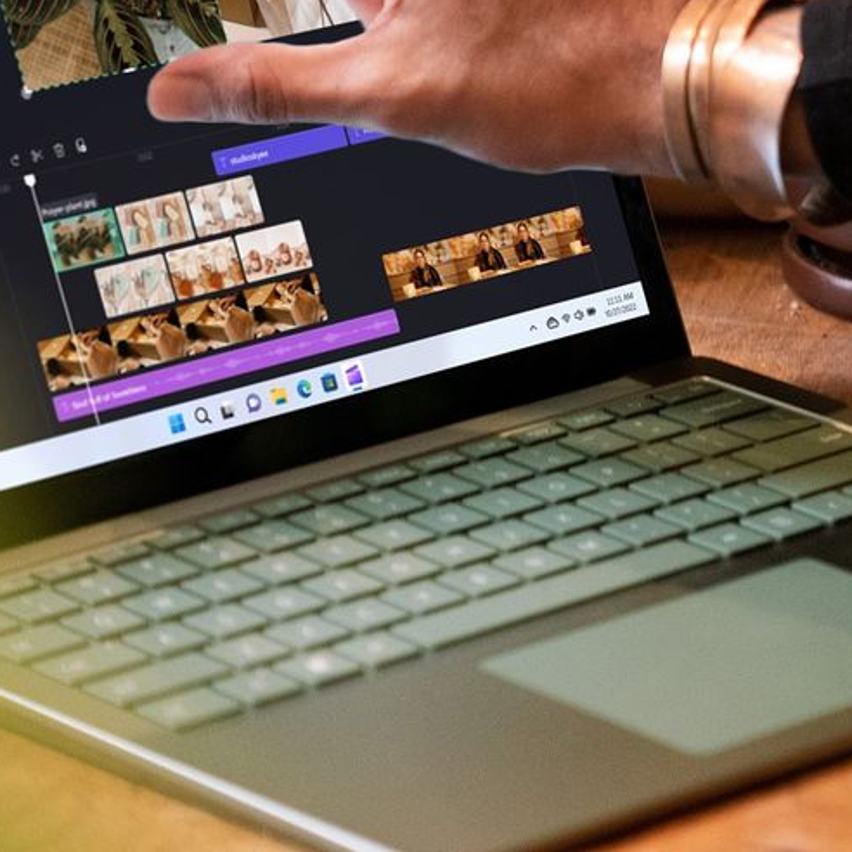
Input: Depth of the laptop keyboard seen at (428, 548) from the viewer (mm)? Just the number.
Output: 768
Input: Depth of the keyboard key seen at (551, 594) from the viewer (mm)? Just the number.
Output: 743
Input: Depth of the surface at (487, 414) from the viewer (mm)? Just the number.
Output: 844
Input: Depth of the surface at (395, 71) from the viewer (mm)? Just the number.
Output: 767
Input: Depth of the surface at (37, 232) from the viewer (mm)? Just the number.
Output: 808
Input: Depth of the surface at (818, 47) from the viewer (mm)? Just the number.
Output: 734
